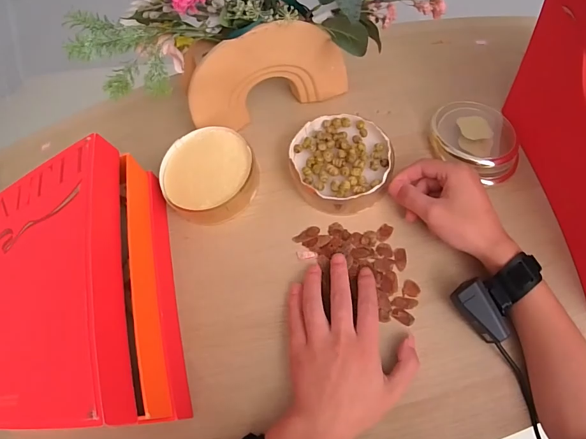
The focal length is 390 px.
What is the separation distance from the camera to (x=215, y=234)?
0.45 metres

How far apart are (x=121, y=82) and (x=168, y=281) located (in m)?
0.23

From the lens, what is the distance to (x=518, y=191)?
0.45 m

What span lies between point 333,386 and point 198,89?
33.9cm

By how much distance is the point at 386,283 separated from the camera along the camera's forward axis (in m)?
0.40

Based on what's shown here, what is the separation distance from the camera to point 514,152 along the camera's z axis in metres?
0.43

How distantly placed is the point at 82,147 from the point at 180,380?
0.26m

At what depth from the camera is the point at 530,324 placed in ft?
1.05

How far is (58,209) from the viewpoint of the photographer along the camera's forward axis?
339 mm

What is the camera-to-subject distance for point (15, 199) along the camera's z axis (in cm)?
36.9

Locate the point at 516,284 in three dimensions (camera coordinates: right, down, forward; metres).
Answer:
(0.214, 0.057, 0.326)

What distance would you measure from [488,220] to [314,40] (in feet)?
0.89

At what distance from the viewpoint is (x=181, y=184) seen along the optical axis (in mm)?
449

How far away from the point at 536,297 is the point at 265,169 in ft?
1.13

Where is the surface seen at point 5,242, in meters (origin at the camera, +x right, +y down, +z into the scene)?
(-0.316, 0.020, 0.349)

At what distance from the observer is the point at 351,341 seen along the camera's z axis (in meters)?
0.35

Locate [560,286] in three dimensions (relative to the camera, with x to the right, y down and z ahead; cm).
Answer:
(31.5, 7.1, 37.6)

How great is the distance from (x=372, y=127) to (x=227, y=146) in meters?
0.17
